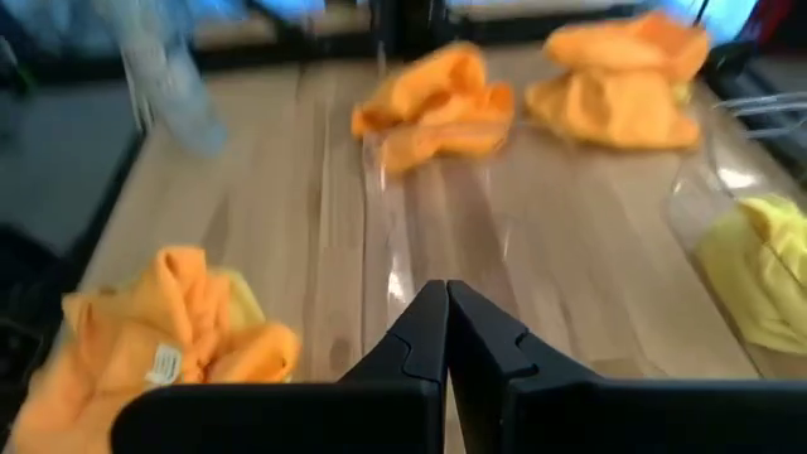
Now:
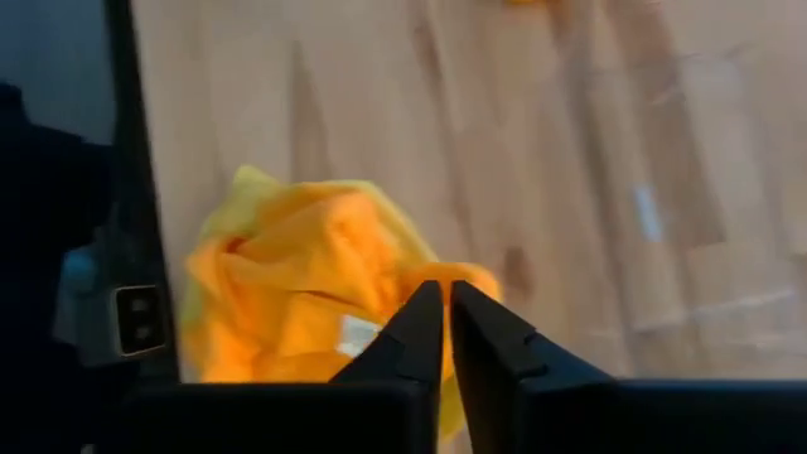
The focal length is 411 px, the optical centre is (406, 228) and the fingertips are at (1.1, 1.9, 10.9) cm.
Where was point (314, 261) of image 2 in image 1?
[145, 292]
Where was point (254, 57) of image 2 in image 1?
[198, 194]
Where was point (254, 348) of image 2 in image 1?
[84, 384]
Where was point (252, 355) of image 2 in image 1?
[82, 391]
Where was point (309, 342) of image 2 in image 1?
[126, 373]
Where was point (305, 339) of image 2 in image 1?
[125, 371]
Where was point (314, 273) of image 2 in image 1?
[145, 302]
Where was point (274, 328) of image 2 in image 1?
[103, 362]
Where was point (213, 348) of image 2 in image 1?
[49, 384]
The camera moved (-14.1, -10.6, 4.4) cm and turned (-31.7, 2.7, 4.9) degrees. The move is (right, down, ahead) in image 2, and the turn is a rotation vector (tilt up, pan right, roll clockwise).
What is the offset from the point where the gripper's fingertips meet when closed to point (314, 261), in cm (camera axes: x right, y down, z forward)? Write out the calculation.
In image 1: (145, 292)
Lens distortion: small
With the camera's turn undone = (145, 292) rotated by (31.7, -2.7, -4.9) degrees = (97, 80)
Shift in x = 97 - 314 = -217 px
Pixels from centre = 97 - 406 = -309 px
Depth = (focal length * move right - pixels from centre * move ahead) / shift = (411 * (-14.1) - (-309) * 4.4) / (-217) = (-5795.1 - (-1359.6)) / (-217) = -4435.5 / (-217) = 20.4 cm
Right of the camera = (x - centre x) * depth / focal length = (314 - 406) * 20.4 / 411 = -4.6 cm
Down from the camera = (y - centre y) * depth / focal length = (261 - 228) * 20.4 / 411 = 1.6 cm
Offset = (right, down, depth) - fingertips = (-4.6, 1.6, 20.4) - (1.1, 1.9, 10.9) = (-5.7, -0.3, 9.5) cm
Between the fingers? no
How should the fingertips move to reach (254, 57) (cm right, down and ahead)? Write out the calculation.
In image 1: (198, 194)
Lens distortion: small
With the camera's turn undone = (198, 194) rotated by (31.7, -2.7, -4.9) degrees = (108, -54)
Shift in x = 108 - 254 = -146 px
Pixels from centre = 108 - 406 = -298 px
Depth = (focal length * move right - pixels from centre * move ahead) / shift = (411 * (-14.1) - (-298) * 4.4) / (-146) = (-5795.1 - (-1311.2)) / (-146) = -4483.9 / (-146) = 30.7 cm
Right of the camera: about -11.5 cm
Down from the camera: about -13.0 cm
Offset = (right, down, depth) - fingertips = (-11.5, -13.0, 30.7) - (1.1, 1.9, 10.9) = (-12.6, -14.9, 19.8) cm
Between the fingers? no
